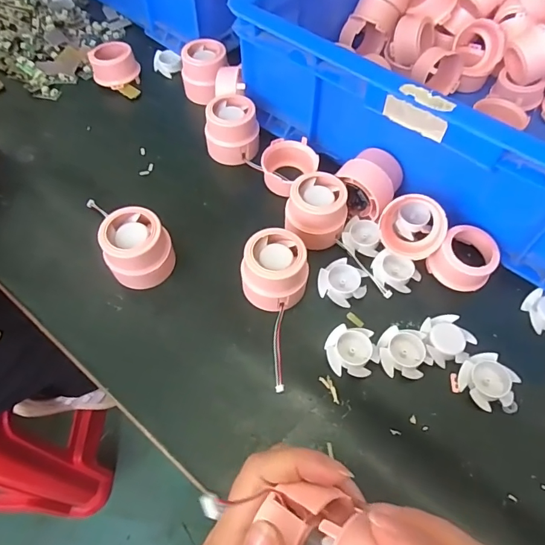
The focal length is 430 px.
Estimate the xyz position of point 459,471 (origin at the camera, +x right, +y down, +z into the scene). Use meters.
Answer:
(0.129, 0.137, 0.295)

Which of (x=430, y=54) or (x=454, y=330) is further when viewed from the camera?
(x=430, y=54)

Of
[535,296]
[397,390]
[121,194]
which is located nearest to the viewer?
[397,390]

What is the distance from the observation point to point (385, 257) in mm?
372

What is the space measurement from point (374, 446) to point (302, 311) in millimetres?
115

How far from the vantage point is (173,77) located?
1.657ft

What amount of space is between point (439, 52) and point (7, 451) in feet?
2.615

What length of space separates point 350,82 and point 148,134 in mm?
229

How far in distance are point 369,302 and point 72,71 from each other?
0.433 m

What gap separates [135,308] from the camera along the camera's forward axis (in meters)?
0.355

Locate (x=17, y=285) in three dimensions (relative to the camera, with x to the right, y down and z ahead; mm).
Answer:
(-216, 11, 363)

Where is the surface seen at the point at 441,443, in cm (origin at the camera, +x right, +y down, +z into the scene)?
(12.0, 12.2, 30.5)

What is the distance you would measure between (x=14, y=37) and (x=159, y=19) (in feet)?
0.550

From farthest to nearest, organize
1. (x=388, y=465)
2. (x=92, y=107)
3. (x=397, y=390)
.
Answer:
(x=92, y=107)
(x=397, y=390)
(x=388, y=465)

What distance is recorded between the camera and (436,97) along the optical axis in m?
0.305

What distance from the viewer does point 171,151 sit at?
17.73 inches

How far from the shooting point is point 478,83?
0.488 metres

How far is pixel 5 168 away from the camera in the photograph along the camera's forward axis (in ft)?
1.396

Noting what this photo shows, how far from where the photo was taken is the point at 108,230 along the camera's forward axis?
336 mm

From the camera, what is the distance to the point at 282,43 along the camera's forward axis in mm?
365

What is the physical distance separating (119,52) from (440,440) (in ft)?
1.631

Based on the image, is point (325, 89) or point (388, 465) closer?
point (388, 465)

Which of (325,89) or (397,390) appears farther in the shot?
(325,89)
